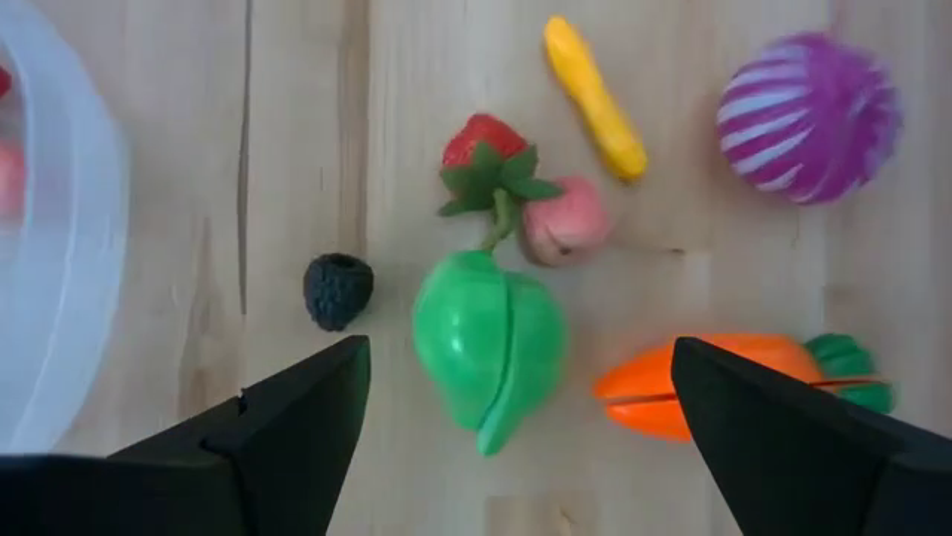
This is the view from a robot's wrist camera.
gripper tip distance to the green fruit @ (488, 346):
25 millimetres.
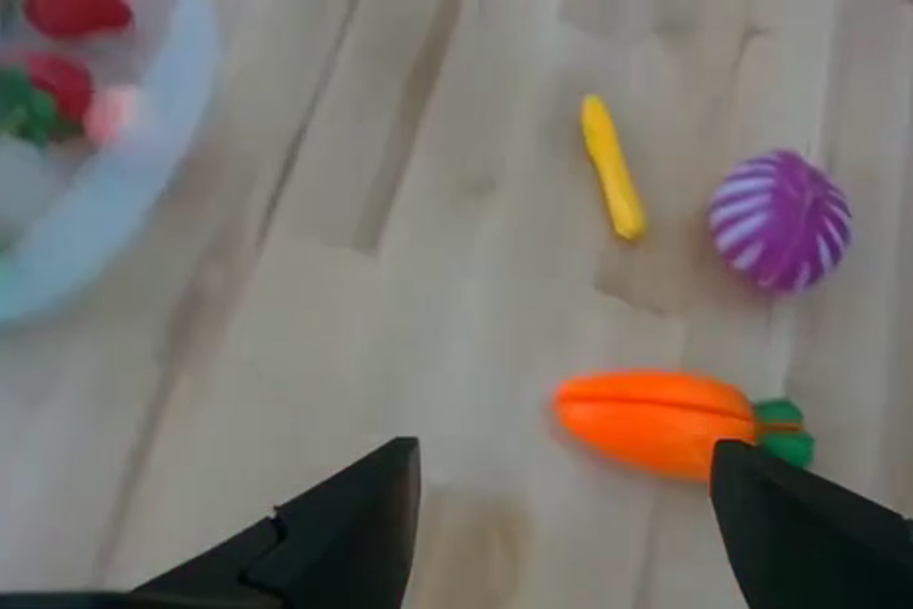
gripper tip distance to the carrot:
113 millimetres.
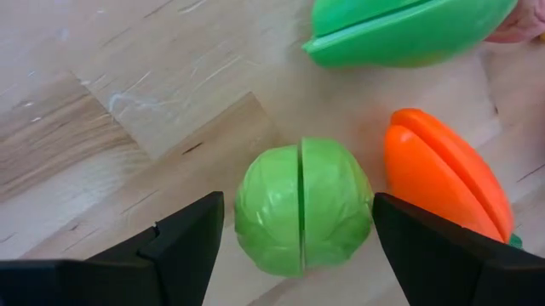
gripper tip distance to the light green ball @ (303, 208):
23 millimetres.
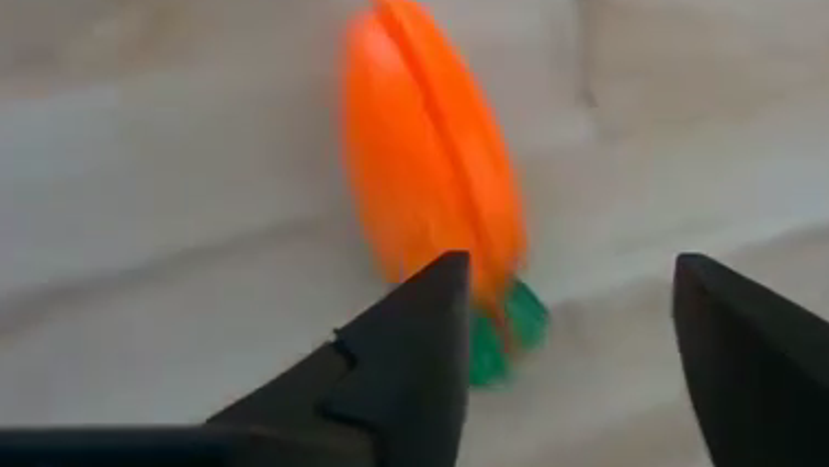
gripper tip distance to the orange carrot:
51 millimetres.
